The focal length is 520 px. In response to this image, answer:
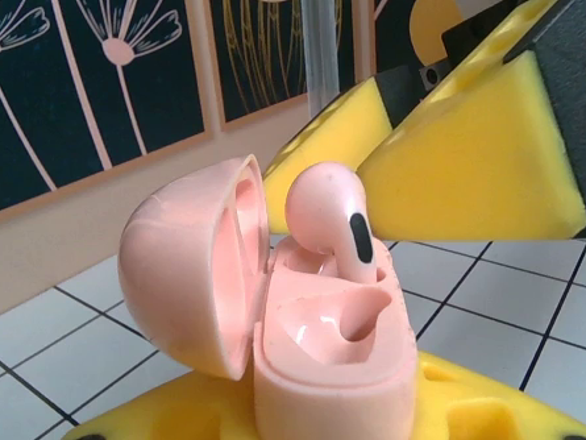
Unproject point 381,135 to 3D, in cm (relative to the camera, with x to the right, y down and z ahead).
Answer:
(3.0, -2.9, 17.5)

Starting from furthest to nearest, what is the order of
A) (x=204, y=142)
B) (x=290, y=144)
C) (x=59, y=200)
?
1. (x=204, y=142)
2. (x=59, y=200)
3. (x=290, y=144)

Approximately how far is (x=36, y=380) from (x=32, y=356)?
0.039 meters

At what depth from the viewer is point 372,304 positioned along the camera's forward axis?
0.248 feet

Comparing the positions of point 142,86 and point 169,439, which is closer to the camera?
point 169,439

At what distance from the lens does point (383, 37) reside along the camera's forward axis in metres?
0.842

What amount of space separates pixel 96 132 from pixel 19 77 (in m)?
0.107

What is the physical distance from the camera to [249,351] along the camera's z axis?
7.1 centimetres

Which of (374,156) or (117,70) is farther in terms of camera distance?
(117,70)

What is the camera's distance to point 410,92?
0.182 meters

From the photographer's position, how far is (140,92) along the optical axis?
661 millimetres

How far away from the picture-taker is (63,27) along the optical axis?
0.566m

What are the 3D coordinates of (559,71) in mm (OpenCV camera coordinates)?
(47, -26, 88)

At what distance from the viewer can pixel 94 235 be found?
657mm

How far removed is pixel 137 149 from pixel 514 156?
2.099 ft

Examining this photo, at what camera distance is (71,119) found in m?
0.599

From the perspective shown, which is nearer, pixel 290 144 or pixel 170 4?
pixel 290 144

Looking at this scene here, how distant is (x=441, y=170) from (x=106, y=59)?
0.603 metres

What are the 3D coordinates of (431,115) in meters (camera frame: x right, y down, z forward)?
(0.026, -0.020, 0.096)

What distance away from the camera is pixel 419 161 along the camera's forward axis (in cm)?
9.5

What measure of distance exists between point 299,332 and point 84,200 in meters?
0.621

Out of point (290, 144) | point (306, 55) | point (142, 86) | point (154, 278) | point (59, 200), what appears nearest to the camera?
point (154, 278)

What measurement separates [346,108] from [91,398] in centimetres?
39.8
